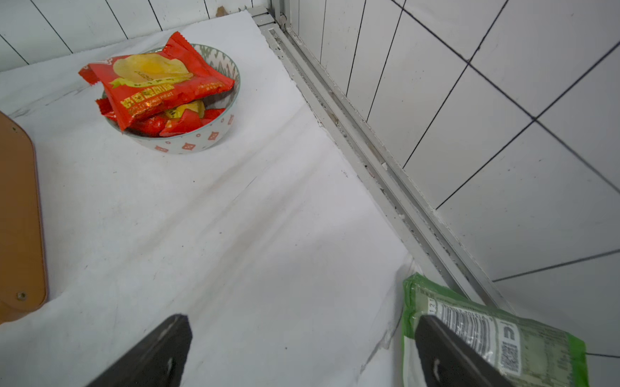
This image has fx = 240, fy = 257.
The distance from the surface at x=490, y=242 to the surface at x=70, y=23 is 570 mm.
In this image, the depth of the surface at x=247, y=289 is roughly 188 mm.
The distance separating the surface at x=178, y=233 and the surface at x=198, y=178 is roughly 54 mm.
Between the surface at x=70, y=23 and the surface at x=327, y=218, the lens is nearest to the surface at x=327, y=218.
